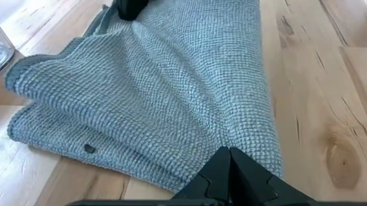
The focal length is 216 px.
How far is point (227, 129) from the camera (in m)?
0.107
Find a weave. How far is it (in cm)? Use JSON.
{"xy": [178, 86], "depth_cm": 12.9}
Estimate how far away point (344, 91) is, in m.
0.130
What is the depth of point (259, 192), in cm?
6.3
